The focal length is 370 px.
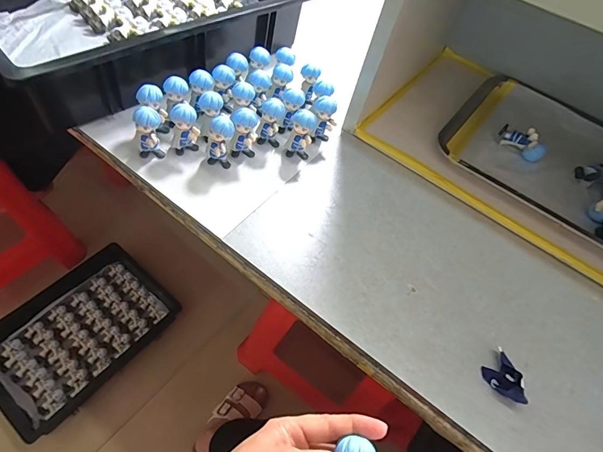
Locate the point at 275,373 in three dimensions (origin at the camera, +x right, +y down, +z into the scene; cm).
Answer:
(-7.3, 40.1, 100.0)

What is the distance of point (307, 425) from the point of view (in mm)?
270

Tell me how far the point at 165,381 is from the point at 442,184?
2.875 ft

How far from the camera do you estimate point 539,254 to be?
1.495 ft

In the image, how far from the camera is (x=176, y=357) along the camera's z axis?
1024 millimetres

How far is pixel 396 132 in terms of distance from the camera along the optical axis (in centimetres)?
51.5

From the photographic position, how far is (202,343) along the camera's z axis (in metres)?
1.05

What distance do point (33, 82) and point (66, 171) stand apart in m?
1.10

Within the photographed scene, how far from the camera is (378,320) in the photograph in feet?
1.20

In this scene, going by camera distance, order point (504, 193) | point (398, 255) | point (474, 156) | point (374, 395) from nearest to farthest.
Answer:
point (398, 255)
point (504, 193)
point (474, 156)
point (374, 395)

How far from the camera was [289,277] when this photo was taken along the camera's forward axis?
37.8 centimetres

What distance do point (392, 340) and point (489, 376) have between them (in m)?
0.09

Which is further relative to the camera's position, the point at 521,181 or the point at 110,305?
the point at 110,305

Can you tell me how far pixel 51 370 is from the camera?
36.26 inches

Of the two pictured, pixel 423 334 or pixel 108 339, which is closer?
pixel 423 334

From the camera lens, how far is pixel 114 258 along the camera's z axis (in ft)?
3.60

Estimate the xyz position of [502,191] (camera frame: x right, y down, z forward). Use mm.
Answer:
(244, -42, 465)

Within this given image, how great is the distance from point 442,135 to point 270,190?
25.2 cm

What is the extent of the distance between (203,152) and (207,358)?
0.75 meters

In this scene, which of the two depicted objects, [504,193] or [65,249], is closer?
[504,193]

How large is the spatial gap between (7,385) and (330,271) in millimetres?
979

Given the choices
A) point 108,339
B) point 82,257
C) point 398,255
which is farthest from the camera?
point 82,257

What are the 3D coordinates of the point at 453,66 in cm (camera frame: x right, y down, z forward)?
(25.2, -26.6, 63.3)
